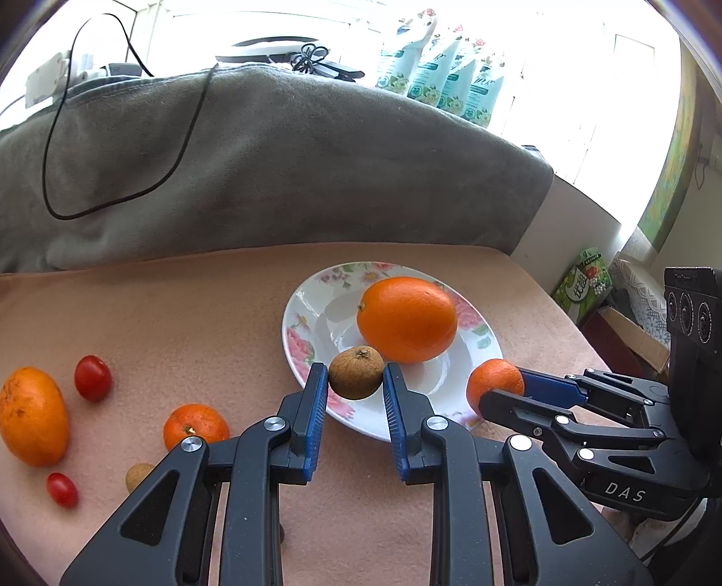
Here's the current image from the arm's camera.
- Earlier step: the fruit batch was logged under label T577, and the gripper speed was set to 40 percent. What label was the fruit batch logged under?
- T577
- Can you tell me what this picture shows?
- A gripper holds a small brown fruit over a table with a floral plate, orange fruits and small red tomatoes, while another gripper at the right holds an orange fruit.
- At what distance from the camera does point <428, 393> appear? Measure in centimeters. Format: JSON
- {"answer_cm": 19.9}
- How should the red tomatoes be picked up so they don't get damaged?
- Gently, with a light grip.
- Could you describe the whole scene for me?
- Two black grippers are working over a tan tabletop, one holding a small brown fruit and the other a small orange fruit near a white floral plate with a large orange fruit on it. More orange fruits, red tomatoes and a brown fruit lie on the left side of the table. Behind it is a grey cloth-covered surface with a black cable hanging over it and a row of white and green pouches in front of a bright window.
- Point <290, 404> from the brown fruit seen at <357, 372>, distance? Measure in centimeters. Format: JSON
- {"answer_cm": 3.5}
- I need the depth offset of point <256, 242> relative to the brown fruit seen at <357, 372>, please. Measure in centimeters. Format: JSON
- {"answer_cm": 14.2}
